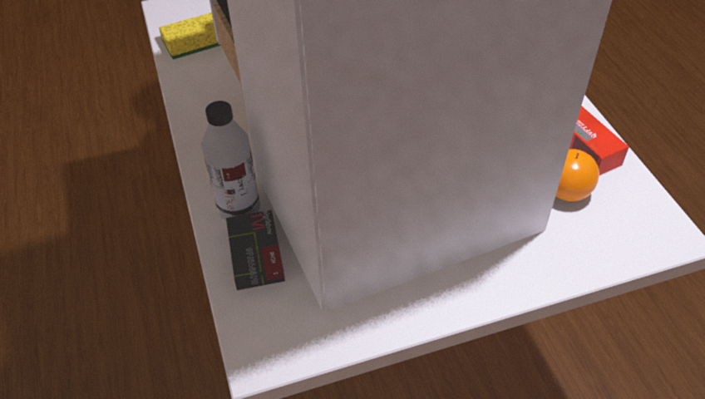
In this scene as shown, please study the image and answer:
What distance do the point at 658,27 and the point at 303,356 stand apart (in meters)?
1.886

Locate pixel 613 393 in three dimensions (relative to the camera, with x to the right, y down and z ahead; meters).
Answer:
(0.515, 0.383, 1.406)

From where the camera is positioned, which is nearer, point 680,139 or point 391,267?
point 391,267

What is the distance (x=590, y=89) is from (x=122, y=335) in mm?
1410

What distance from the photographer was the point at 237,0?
72.2 cm

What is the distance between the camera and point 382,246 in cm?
77.9

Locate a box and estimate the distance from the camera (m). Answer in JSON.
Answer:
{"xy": [254, 250], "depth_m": 0.859}

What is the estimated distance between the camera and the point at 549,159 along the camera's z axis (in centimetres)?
79.3

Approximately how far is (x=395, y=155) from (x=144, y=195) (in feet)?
4.060

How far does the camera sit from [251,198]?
2.955 ft

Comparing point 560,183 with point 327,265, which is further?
point 560,183

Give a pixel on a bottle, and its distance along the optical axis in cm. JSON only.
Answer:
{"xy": [229, 163], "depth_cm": 83.9}

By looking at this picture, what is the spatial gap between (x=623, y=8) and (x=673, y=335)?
1.220m

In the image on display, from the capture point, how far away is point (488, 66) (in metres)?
0.648

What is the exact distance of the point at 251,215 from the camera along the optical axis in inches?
35.29

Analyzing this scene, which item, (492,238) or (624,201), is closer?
(492,238)

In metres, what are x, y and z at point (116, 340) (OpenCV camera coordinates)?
(-0.499, 0.298, 1.507)

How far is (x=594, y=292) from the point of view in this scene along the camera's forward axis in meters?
0.841

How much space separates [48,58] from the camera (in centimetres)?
217.1
